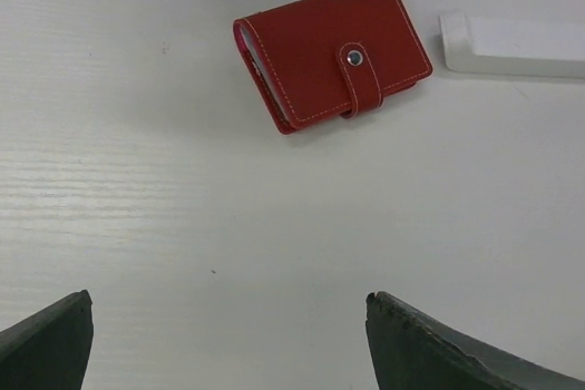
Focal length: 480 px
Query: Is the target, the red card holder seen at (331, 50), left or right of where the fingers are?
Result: right
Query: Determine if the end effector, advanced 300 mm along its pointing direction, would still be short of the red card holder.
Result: no
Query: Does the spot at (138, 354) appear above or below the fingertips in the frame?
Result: below
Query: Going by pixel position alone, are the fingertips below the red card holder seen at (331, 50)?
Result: yes
